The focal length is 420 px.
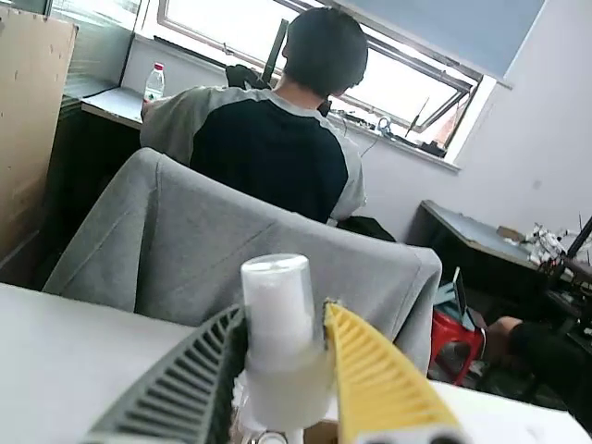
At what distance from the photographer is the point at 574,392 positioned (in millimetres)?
1275

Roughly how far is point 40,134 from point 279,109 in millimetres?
631

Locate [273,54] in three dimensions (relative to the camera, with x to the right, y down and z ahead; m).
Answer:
(-0.071, -0.500, 1.242)

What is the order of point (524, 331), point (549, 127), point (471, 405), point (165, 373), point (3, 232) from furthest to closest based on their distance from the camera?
point (549, 127)
point (524, 331)
point (3, 232)
point (471, 405)
point (165, 373)

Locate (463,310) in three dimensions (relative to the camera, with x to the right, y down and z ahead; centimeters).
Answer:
(60.5, 31.9, 152.0)

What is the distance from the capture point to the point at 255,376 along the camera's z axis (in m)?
0.12

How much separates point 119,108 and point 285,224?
41.21 inches

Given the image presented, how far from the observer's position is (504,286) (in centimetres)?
167.9

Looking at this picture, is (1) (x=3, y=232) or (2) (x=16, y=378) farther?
(1) (x=3, y=232)

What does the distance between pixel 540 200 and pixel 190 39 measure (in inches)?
64.68

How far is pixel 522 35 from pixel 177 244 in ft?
5.53

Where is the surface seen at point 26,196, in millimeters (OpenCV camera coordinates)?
(-687, -66, 1062)

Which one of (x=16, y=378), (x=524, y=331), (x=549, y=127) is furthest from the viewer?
(x=549, y=127)

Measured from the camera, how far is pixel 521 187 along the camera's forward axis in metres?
1.85

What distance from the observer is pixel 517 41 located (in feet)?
5.34

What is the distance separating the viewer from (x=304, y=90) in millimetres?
837

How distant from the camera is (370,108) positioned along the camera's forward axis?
1789mm

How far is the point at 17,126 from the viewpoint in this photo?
898mm

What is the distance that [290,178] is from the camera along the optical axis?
2.631 feet

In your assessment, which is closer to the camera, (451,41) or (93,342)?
(93,342)

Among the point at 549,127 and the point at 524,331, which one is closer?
the point at 524,331

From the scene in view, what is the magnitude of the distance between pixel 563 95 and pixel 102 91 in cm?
181.3

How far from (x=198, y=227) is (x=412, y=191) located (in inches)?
58.82
